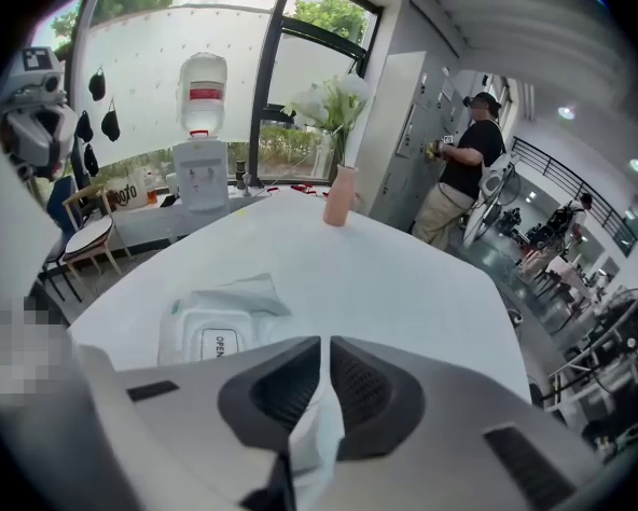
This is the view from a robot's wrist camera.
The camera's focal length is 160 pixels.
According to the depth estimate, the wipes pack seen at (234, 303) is 15.7 cm from the camera.
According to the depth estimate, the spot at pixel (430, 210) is 120.3 cm from the camera.
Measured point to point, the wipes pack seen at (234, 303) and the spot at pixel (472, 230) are 156.2 cm apart.
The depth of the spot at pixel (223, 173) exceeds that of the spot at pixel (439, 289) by 55.3 cm.
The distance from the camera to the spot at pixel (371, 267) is 30.1 cm.
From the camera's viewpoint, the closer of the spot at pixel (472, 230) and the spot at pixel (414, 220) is the spot at pixel (472, 230).
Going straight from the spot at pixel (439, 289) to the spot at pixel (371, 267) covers 16.3 cm.
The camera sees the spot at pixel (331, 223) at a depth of 38.7 cm.
